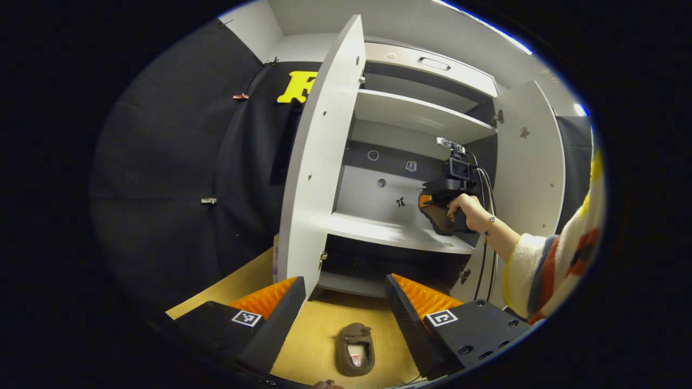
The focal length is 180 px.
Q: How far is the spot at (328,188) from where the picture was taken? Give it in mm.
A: 351
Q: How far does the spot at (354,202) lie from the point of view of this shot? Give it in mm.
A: 709
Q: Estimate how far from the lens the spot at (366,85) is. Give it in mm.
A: 598
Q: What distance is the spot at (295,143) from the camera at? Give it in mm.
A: 181
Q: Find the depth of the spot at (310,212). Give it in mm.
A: 258
